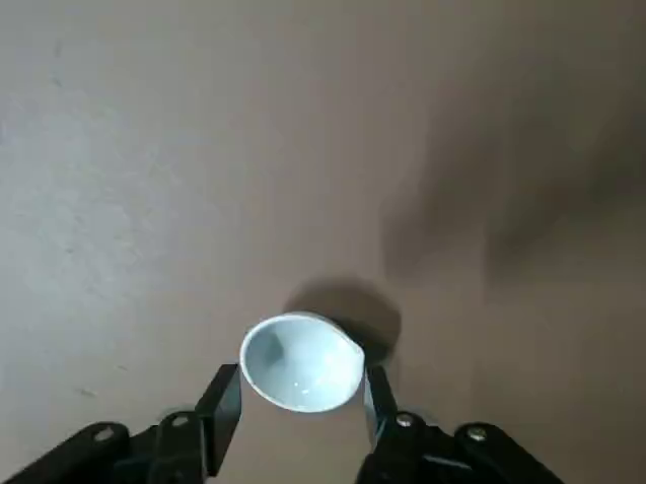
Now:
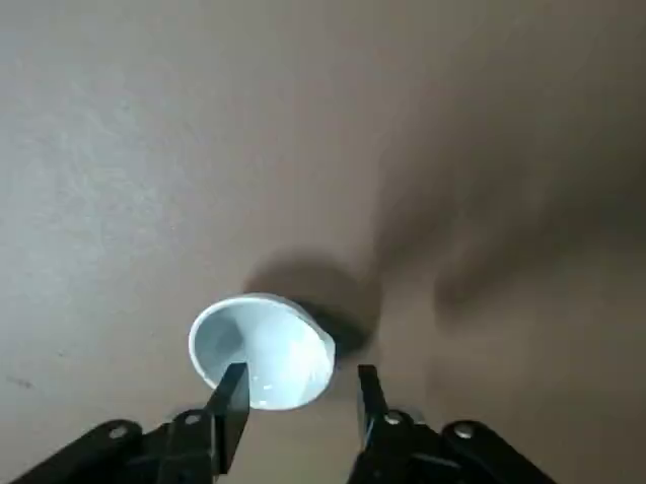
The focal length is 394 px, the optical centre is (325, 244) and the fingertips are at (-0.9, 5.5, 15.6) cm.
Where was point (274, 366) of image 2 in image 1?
[310, 374]
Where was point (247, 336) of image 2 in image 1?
[287, 348]
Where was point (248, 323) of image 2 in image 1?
[287, 337]
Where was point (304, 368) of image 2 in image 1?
[337, 375]
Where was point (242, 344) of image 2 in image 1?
[283, 356]
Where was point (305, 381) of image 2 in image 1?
[338, 386]
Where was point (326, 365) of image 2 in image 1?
[356, 372]
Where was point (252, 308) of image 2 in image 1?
[290, 324]
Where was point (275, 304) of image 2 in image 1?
[310, 320]
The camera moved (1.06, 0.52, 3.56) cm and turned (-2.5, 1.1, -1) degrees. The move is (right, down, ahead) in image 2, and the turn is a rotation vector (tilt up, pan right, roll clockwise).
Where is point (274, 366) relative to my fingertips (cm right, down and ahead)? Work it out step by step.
Match in image 1: (310, 374)
Lens distortion: small
With the camera's turn undone = (310, 374) rotated by (2.5, -1.1, 1) degrees = (301, 355)
Shift in x = 301 - 274 = 27 px
Pixels from centre = 301 - 325 = -24 px
Depth = (focal length * move right - pixels from centre * move ahead) / shift = (394 * 1.06 - (-24) * 3.56) / 27 = (417.64 - (-85.44)) / 27 = 503.08 / 27 = 18.6 cm
Right of the camera = (x - centre x) * depth / focal length = (274 - 325) * 18.6 / 394 = -2.4 cm
Down from the camera = (y - centre y) * depth / focal length = (366 - 244) * 18.6 / 394 = 5.8 cm
Offset = (right, down, depth) - fingertips = (-2.4, 5.8, 18.6) - (-0.9, 5.5, 15.6) = (-1.5, 0.3, 3.0) cm
Would closing now pinch that exact spot? no
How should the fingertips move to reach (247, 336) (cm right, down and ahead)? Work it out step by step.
Match in image 1: (287, 348)
Lens distortion: small
With the camera's turn undone = (287, 348) rotated by (2.5, -1.1, 1) degrees = (278, 329)
Shift in x = 278 - 247 = 31 px
Pixels from centre = 278 - 325 = -47 px
Depth = (focal length * move right - pixels from centre * move ahead) / shift = (394 * 1.06 - (-47) * 3.56) / 31 = (417.64 - (-167.32)) / 31 = 584.96 / 31 = 18.9 cm
Right of the camera = (x - centre x) * depth / focal length = (247 - 325) * 18.9 / 394 = -3.7 cm
Down from the camera = (y - centre y) * depth / focal length = (336 - 244) * 18.9 / 394 = 4.4 cm
Offset = (right, down, depth) - fingertips = (-3.7, 4.4, 18.9) - (-0.9, 5.5, 15.6) = (-2.8, -1.1, 3.3) cm
Would closing now pinch that exact spot? no
